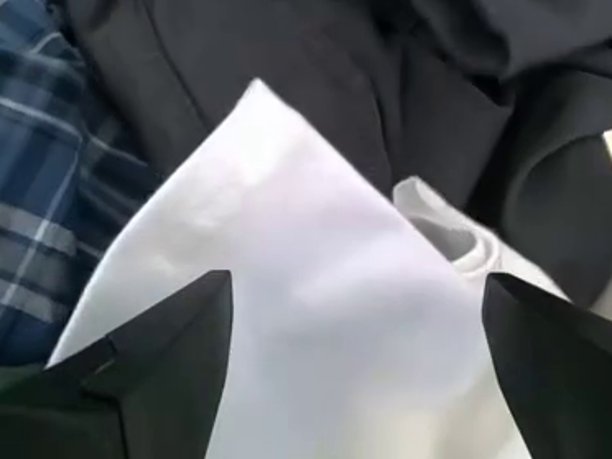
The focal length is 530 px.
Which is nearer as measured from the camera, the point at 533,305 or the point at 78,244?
the point at 533,305

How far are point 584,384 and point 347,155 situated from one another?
0.368ft

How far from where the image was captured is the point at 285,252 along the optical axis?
0.390ft

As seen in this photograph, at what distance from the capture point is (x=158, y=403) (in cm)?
6.8

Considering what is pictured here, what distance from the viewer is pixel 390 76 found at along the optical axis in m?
0.185

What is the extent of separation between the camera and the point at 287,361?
12.4cm

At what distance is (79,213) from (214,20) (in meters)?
0.075

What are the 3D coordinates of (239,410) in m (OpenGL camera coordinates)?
(-0.015, -0.041, -0.124)

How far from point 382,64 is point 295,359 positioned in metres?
0.111

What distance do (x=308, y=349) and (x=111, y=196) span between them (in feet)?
0.268

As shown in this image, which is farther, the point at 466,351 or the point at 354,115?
the point at 354,115

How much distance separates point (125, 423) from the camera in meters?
0.059

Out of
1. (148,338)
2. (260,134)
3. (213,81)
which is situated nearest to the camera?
(148,338)

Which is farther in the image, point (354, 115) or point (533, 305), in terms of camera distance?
point (354, 115)

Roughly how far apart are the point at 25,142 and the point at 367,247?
10.0 cm

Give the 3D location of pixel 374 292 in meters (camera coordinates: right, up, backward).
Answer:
(0.016, -0.014, -0.122)

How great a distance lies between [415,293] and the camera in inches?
4.80

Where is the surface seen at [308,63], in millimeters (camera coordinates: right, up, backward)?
(1, 55, -173)

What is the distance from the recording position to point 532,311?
0.281 ft

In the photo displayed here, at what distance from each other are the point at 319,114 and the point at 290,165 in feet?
0.197

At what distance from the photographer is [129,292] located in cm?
11.1

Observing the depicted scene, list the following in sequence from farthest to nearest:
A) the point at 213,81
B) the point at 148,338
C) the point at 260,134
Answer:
1. the point at 213,81
2. the point at 260,134
3. the point at 148,338

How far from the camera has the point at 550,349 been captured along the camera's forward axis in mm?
81
